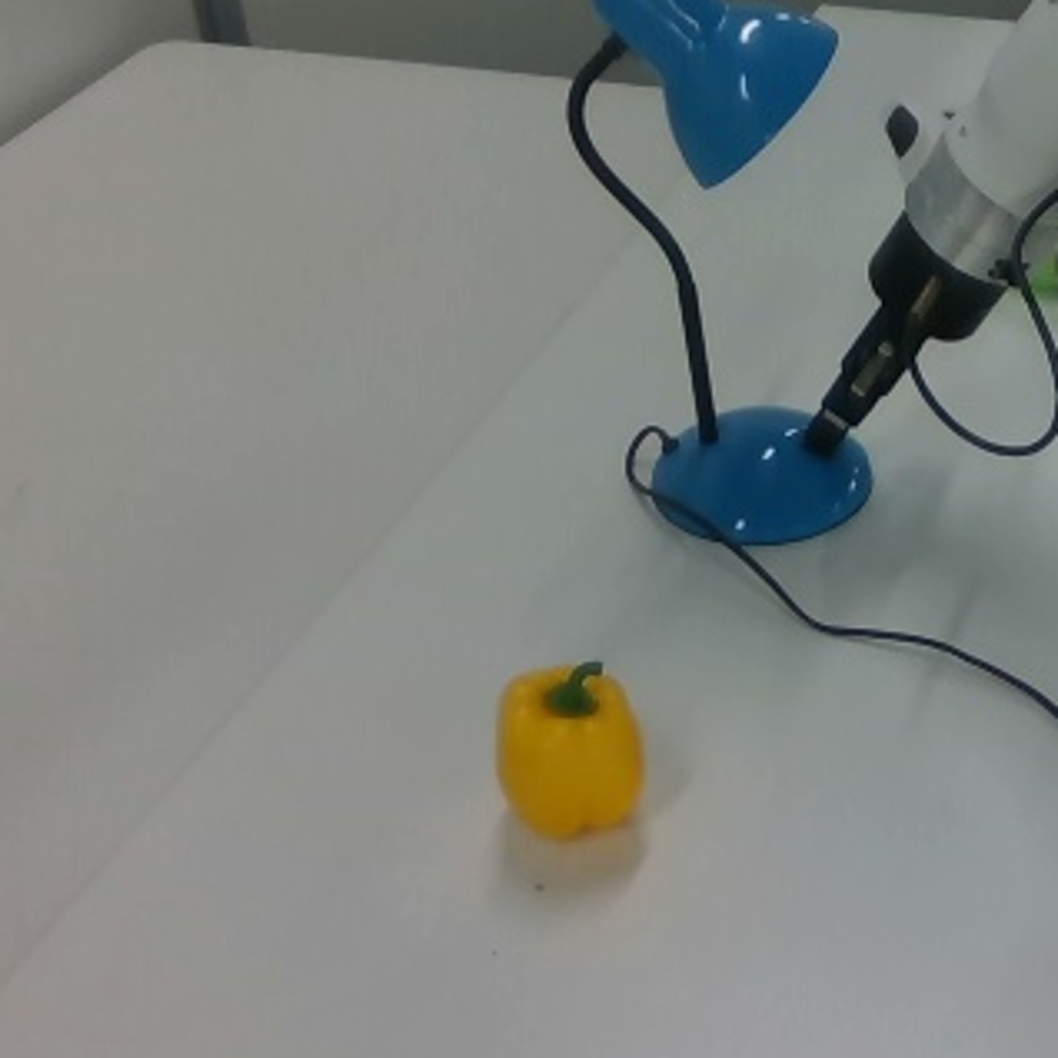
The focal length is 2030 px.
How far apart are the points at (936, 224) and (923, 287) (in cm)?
4.3
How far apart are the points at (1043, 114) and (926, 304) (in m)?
0.140
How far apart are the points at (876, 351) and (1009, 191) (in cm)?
13.6
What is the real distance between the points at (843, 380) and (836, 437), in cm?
9.5
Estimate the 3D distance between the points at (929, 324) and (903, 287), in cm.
2.6
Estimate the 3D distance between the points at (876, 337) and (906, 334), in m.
0.018
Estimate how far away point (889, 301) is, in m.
1.148
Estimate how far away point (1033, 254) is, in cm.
110.9
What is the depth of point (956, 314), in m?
1.141
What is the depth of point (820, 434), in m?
1.245
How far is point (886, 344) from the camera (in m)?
1.163
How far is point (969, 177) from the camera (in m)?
1.083
